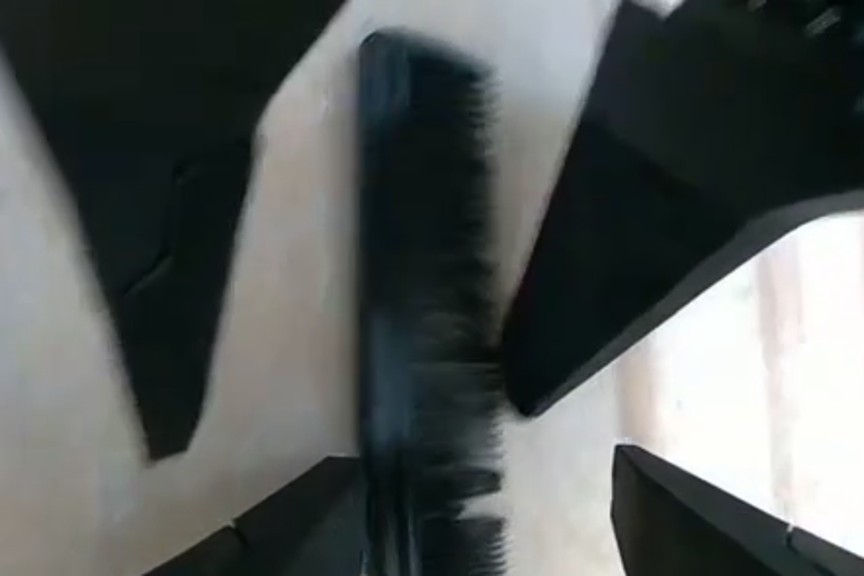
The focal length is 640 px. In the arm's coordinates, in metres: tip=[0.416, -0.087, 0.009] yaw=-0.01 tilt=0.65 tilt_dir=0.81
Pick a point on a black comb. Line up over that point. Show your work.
Black comb: at (423, 391)
Spot straight below the gripper: (468, 466)
Error right in the image ~ -0.010 m
Error up in the image ~ 0.013 m
Image right, in the arm's axes = (cos(yaw), sin(yaw)) = (cos(-0.01), sin(-0.01)) = (1.000, -0.010)
Image up, in the arm's axes = (-sin(yaw), cos(yaw)) = (0.010, 1.000)
Move = error right * image right + error up * image up = -0.010 * (1.000, -0.010) + 0.013 * (0.010, 1.000) = (-0.010, 0.013) m
Target = tip + move = (0.416, -0.087) + (-0.010, 0.013) = (0.406, -0.074) m
Distance to move = sqrt((-0.010)**2 + 0.013**2) = 0.016 m
Lined up to begin with (within 0.02 m)? 0.016 < 0.02, so yes
